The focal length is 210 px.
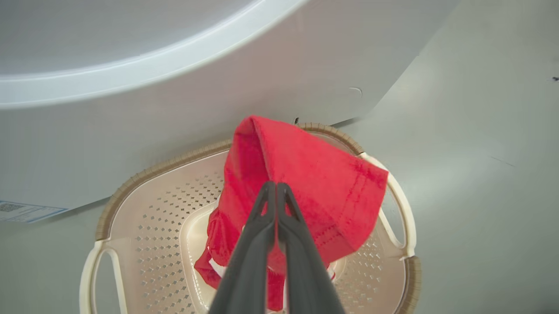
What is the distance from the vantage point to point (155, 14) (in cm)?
12.7

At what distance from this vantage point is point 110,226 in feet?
0.635

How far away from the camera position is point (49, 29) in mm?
113

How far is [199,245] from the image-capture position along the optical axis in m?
0.292

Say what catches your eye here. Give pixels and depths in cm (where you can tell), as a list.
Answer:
- clothes (314,174)
- basket (131,183): 20.0 cm

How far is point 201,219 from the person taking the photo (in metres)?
0.301

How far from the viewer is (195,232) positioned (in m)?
0.296
